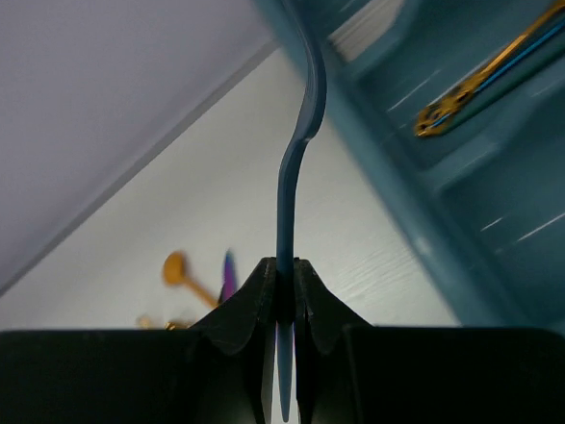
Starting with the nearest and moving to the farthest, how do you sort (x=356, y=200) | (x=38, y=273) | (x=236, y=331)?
(x=236, y=331), (x=356, y=200), (x=38, y=273)

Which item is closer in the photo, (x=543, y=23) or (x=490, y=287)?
(x=490, y=287)

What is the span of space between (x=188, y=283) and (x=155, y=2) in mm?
304

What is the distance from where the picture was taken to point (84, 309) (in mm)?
557

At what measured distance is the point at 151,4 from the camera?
15.32 inches

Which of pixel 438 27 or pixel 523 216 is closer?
pixel 523 216

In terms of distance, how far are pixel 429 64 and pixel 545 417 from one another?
32.9cm

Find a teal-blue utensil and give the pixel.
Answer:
[290,178]

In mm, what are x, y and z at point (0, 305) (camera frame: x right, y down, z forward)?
(-536, 178, 714)

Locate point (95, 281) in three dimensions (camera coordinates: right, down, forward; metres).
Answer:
(-0.274, 0.102, 0.554)

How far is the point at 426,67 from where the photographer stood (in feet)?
1.02

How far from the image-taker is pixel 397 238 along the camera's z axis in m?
0.32

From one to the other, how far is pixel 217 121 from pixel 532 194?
0.35 meters

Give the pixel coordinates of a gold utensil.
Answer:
(489, 72)

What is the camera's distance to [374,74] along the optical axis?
1.028 ft

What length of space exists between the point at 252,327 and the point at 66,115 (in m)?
0.49

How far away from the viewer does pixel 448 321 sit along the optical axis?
28.7cm

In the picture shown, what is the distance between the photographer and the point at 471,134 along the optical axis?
0.30 m

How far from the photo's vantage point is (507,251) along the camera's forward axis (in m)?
0.27
